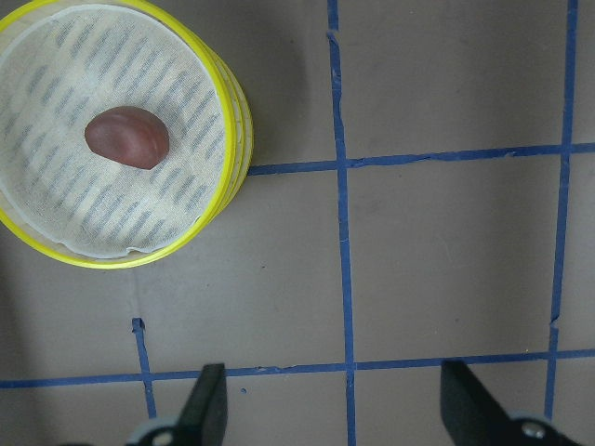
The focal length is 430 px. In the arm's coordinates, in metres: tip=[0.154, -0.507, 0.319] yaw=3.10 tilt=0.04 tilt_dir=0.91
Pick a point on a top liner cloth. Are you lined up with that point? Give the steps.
Top liner cloth: at (89, 59)
Where the gripper would land: (317, 233)
Error right in the picture: about -0.187 m
Error up in the picture: about 0.166 m
Picture right, in the arm's axes = (cos(yaw), sin(yaw)) = (cos(3.10), sin(3.10)) = (-0.999, 0.042)
Picture up, in the arm's axes = (-sin(yaw), cos(yaw)) = (-0.042, -0.999)
Move = error right * picture right + error up * picture up = -0.187 * (-0.999, 0.042) + 0.166 * (-0.042, -0.999) = (0.180, -0.174) m
Target = tip + move = (0.154, -0.507) + (0.180, -0.174) = (0.334, -0.681) m
Length of the move = sqrt(0.180^2 + (-0.174)^2) = 0.250 m
Lined up (within 0.02 m)? 0.250 >= 0.02, so no
